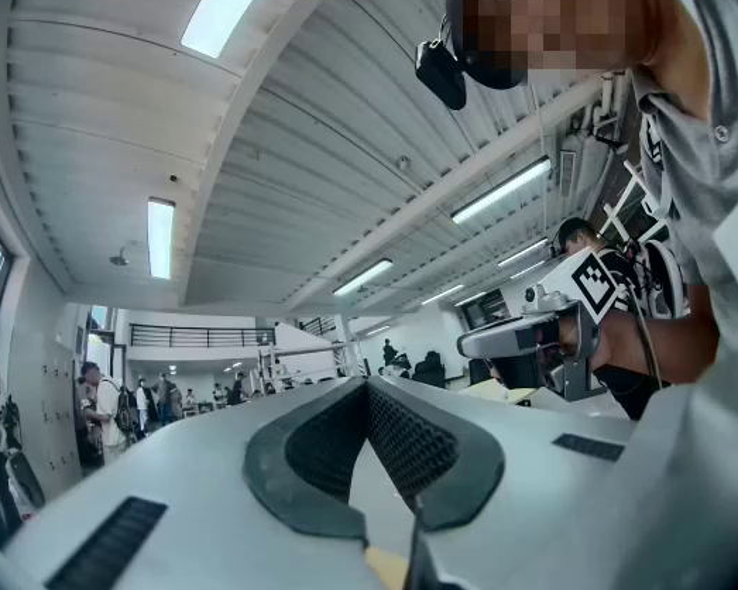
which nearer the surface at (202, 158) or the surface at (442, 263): the surface at (202, 158)
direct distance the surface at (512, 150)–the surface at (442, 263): 2.54 m
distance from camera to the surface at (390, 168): 1.77 m
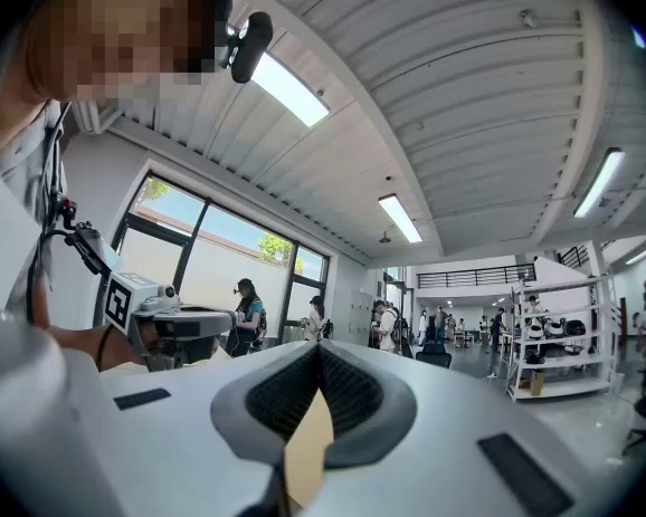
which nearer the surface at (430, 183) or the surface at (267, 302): the surface at (430, 183)
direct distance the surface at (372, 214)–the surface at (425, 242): 1.47 m
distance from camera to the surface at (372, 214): 2.58 m
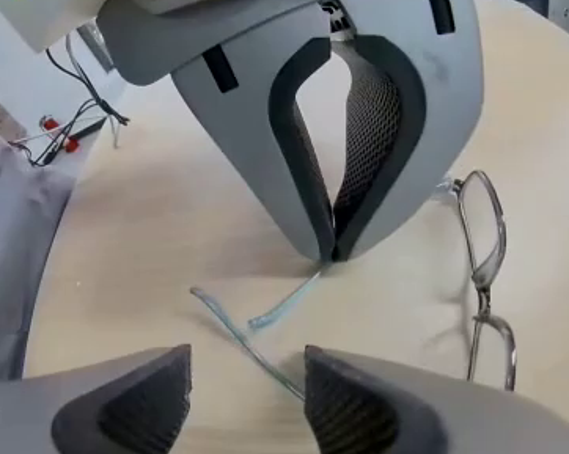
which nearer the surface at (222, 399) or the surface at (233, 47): the surface at (233, 47)
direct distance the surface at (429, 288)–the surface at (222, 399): 0.14 m
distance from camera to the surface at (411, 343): 0.12 m
